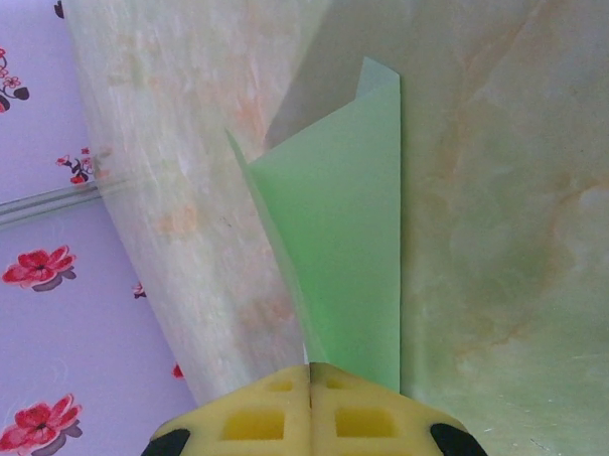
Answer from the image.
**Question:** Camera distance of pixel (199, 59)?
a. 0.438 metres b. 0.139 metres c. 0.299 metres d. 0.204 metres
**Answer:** d.

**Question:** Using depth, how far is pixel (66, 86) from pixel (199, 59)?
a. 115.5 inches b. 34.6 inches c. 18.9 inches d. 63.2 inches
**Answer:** c.

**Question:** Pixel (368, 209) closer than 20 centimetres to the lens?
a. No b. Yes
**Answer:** b.

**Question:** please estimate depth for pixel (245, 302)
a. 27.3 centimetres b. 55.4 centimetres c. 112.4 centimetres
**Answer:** a.

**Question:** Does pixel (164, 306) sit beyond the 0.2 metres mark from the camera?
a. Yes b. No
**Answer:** a.

